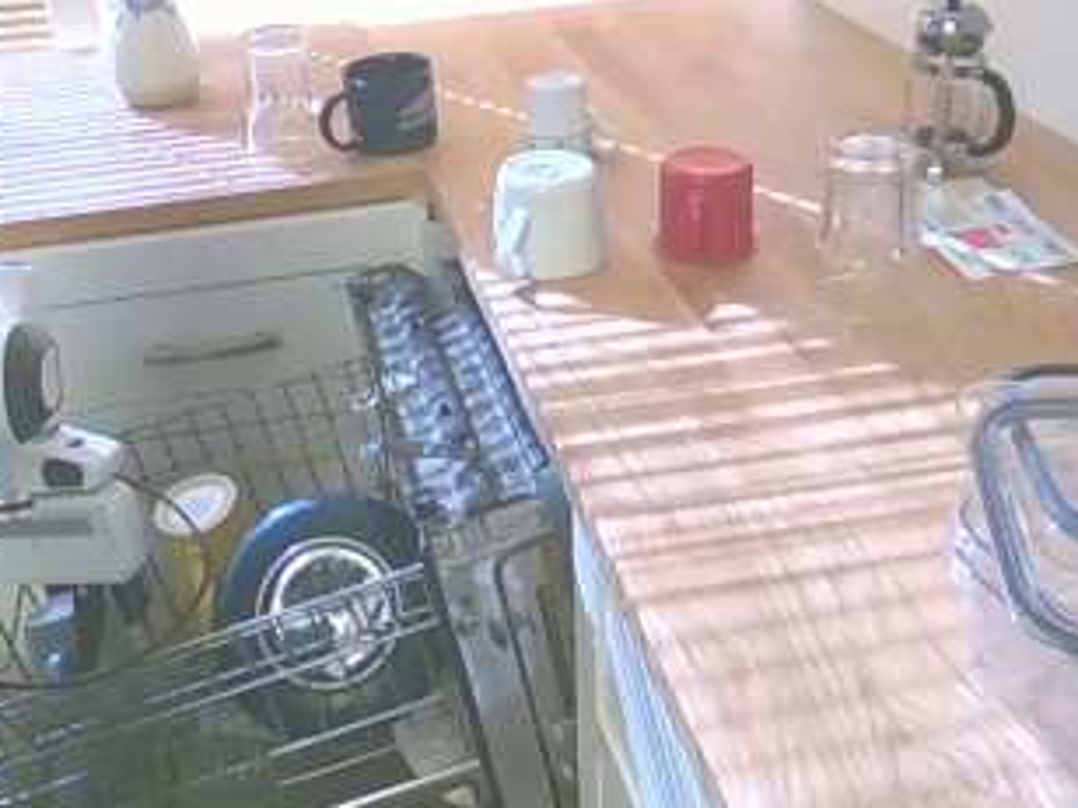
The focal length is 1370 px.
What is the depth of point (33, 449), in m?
1.05
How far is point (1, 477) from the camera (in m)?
1.04
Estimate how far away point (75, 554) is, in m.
1.07
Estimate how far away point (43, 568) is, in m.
1.07
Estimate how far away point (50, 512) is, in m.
1.07
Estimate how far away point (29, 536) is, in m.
1.07
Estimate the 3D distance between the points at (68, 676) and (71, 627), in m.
0.04
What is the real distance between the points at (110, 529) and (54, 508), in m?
0.05
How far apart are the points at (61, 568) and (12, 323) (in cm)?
21.9
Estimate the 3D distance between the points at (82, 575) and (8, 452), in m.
0.12
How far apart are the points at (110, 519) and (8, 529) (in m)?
0.09
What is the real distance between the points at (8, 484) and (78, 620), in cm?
12.9
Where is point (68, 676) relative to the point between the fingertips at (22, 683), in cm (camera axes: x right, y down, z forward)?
4.2, -1.1, -1.7
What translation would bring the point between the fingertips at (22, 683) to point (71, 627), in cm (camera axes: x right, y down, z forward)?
4.6, -5.2, -2.2
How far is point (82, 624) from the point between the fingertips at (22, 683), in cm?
7.5
